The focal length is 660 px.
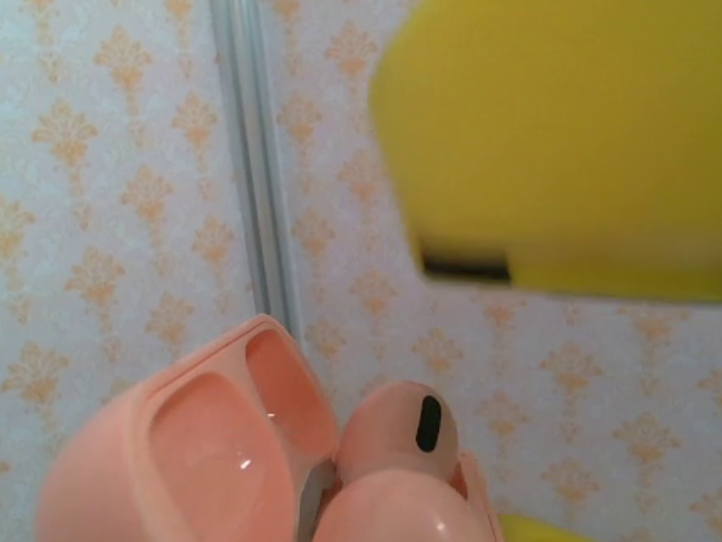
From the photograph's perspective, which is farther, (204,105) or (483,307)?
(204,105)

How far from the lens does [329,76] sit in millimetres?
671

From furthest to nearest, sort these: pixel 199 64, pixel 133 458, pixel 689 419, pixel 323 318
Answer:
pixel 323 318 → pixel 199 64 → pixel 689 419 → pixel 133 458

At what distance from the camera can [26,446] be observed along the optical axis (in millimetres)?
548

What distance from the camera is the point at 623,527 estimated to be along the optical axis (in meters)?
0.622

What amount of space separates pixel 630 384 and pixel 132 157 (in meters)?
0.499

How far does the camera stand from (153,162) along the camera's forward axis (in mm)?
642

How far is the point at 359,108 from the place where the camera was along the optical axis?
26.12 inches

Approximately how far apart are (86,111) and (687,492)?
24.80 inches

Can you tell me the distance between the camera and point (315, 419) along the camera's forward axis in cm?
8.8

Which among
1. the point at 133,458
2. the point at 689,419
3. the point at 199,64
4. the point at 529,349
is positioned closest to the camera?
the point at 133,458

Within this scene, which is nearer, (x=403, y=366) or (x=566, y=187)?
(x=566, y=187)

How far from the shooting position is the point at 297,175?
2.374 ft

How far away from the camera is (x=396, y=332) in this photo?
0.708 m

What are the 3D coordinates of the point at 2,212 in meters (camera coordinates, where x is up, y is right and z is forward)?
(0.044, -0.275, 0.526)

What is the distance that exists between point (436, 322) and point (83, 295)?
0.333m

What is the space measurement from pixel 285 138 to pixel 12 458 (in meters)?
0.397

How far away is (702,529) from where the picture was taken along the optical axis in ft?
1.902

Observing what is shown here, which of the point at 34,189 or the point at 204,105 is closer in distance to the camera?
the point at 34,189

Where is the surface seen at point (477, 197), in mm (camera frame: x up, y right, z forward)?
(7, 11, 65)

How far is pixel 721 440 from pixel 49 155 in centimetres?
61.6

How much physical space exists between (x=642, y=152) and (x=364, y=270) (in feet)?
2.158

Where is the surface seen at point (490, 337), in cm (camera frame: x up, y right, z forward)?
(-6.6, 12.9, 64.9)
